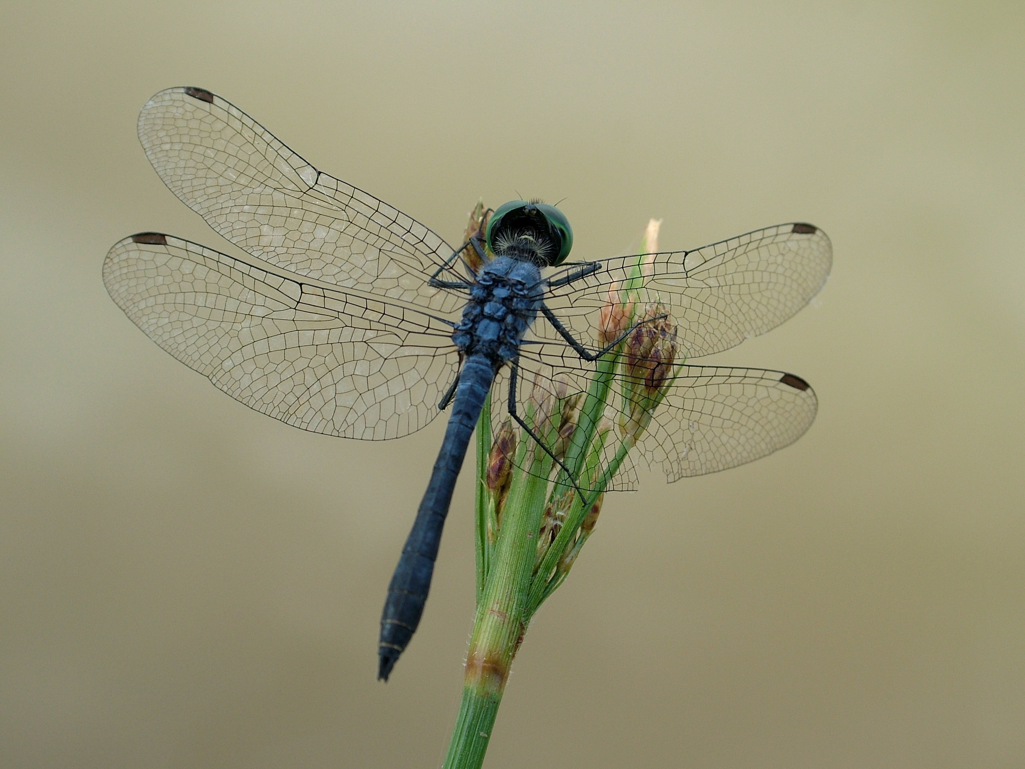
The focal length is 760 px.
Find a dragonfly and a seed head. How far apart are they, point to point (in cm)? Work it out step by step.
Dragonfly: pixel (436, 318), depth ~ 6.1 cm
Seed head: pixel (647, 368), depth ~ 5.2 cm
Gap in the image plane ~ 1.6 cm
Depth gap = 6.1 - 5.2 = 0.9 cm
Distance = sqrt(gap in the image plane**2 + depth gap**2) = sqrt(1.6**2 + 0.9**2) = 1.8 cm
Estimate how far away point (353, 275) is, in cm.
6.4
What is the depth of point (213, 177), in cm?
6.4
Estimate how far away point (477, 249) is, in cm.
6.4
